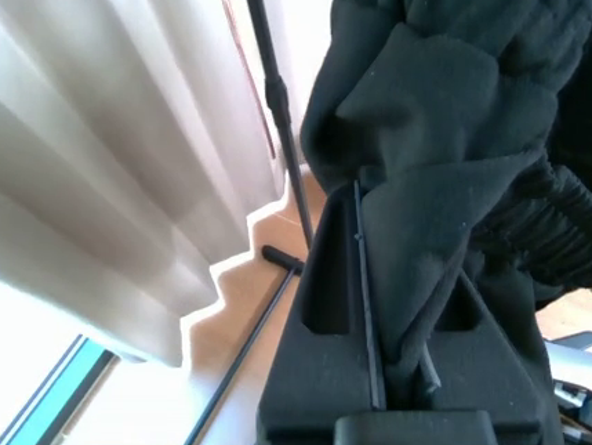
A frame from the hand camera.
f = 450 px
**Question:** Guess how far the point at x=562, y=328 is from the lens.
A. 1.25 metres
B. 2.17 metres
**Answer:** A

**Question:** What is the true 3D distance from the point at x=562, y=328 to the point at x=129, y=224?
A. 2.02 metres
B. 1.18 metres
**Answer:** B

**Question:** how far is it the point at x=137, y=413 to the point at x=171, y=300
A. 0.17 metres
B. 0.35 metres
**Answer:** B

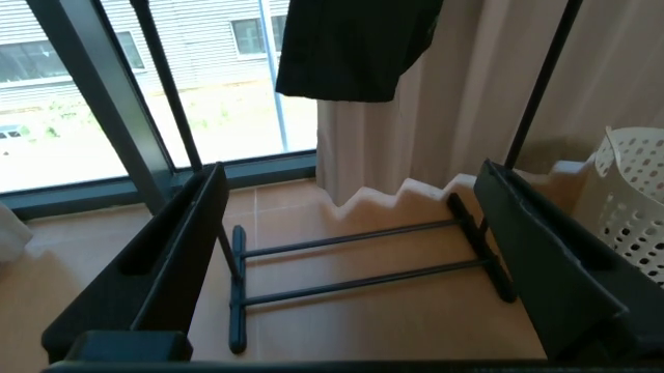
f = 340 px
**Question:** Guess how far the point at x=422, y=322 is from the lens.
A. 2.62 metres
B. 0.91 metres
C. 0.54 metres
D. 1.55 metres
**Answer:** B

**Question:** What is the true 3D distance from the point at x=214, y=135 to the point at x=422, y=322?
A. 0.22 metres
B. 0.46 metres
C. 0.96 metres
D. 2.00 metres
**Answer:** C

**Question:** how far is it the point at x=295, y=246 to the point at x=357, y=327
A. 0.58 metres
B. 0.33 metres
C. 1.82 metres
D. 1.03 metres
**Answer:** B

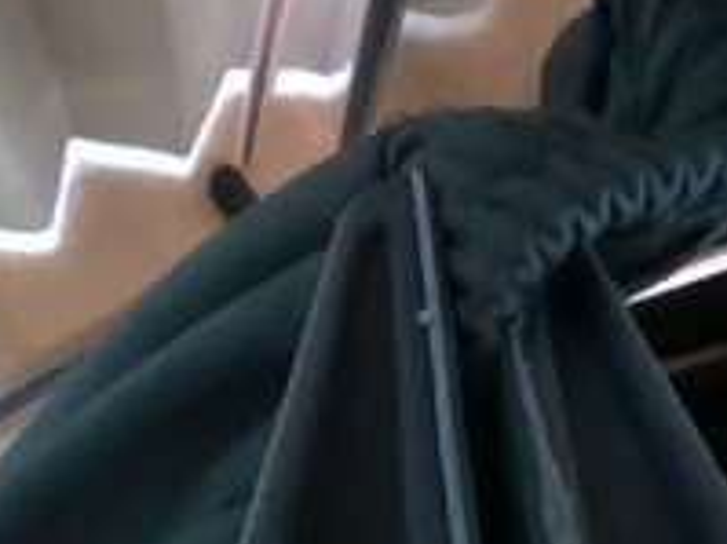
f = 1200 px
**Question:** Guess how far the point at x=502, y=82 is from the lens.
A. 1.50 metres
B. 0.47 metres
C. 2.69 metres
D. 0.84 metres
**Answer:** A

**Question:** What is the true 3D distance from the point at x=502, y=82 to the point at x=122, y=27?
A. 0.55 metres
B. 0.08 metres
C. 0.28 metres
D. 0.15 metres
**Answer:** A

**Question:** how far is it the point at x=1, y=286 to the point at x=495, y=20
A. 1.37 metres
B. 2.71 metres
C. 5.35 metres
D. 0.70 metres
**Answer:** D

